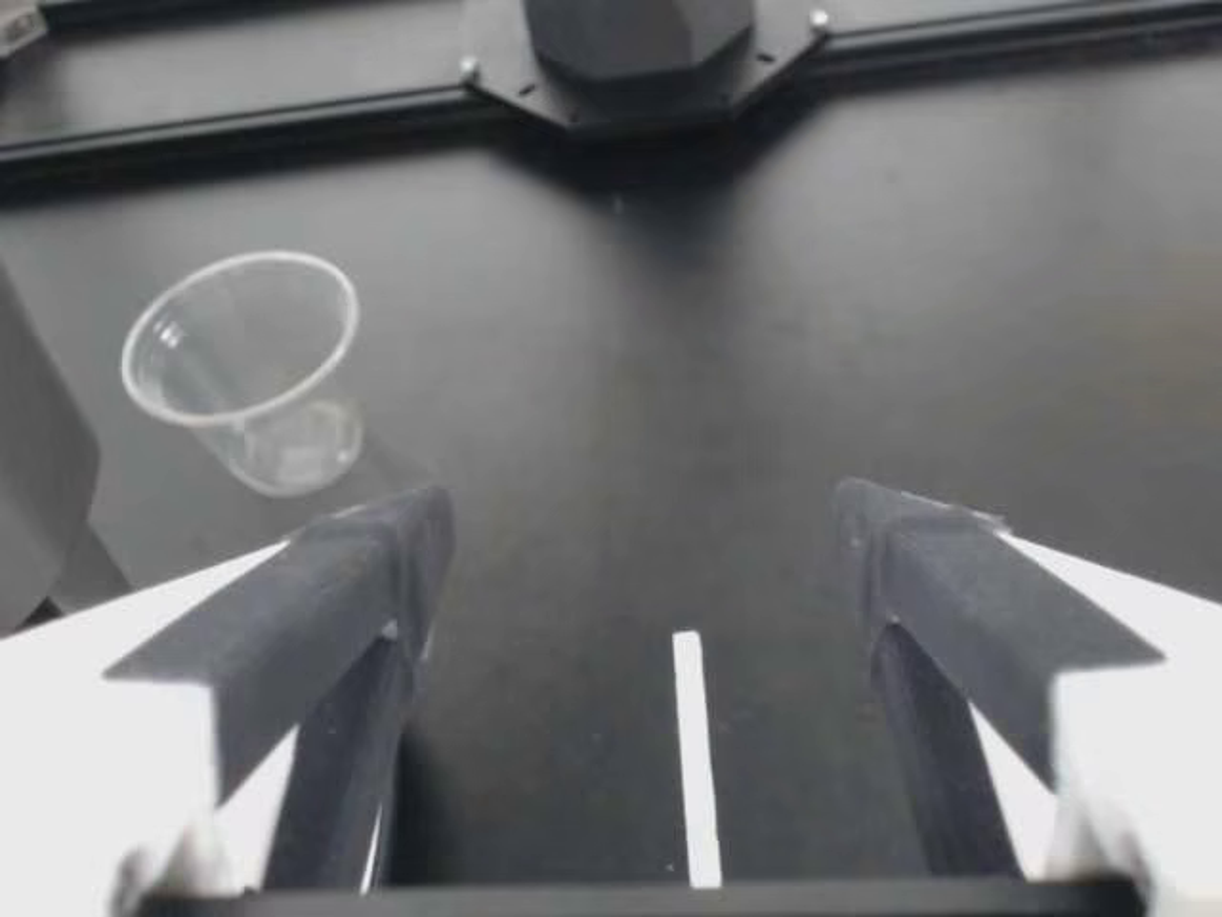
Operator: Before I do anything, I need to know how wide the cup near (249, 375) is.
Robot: 8.0 cm
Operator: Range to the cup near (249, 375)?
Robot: 53.8 cm
